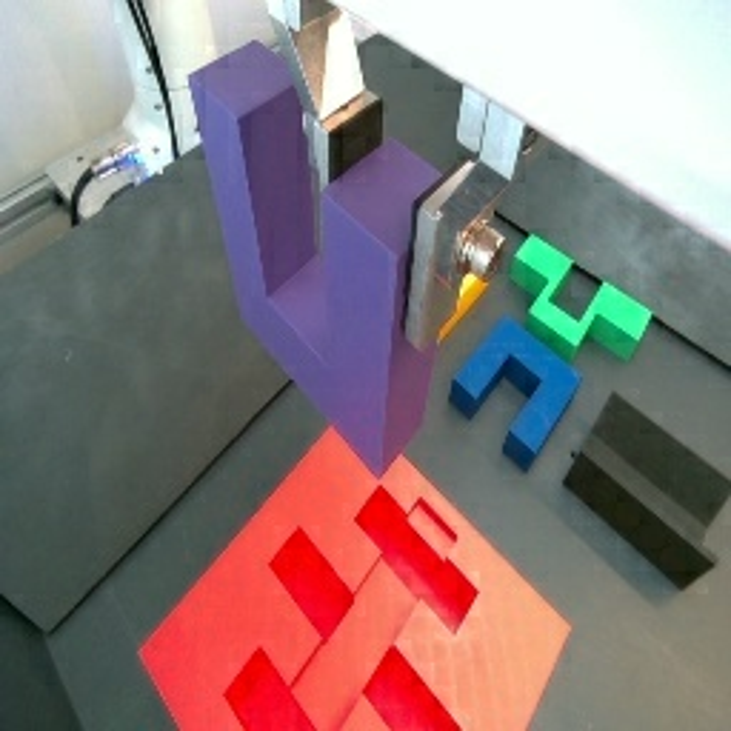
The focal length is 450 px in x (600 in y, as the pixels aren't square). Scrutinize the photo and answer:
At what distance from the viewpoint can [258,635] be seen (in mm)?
332

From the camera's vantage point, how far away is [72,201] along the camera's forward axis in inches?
20.96

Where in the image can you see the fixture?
(638, 484)

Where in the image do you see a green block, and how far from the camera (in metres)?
(555, 324), 0.513 metres

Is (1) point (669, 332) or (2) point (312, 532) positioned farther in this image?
(1) point (669, 332)

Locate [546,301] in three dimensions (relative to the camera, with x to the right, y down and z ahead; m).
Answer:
(0.225, -0.060, 0.529)

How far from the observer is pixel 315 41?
124 millimetres

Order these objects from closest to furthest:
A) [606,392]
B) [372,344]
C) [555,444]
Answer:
[372,344] → [555,444] → [606,392]

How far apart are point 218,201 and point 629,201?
548mm

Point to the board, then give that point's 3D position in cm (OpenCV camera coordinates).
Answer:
(272,615), at (-6.4, 14.1, 33.8)

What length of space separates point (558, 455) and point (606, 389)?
9.8 cm

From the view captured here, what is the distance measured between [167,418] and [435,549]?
0.872 ft

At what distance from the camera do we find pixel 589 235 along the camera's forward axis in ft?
1.926

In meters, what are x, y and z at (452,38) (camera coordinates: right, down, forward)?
(0.017, -0.043, 0.077)

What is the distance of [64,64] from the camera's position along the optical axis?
1.798ft

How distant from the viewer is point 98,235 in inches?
15.58

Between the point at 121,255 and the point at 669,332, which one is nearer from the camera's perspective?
the point at 121,255

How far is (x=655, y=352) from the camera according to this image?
532 mm

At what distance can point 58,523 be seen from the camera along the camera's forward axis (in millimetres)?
379

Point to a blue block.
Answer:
[543, 395]

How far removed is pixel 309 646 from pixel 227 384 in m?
0.217
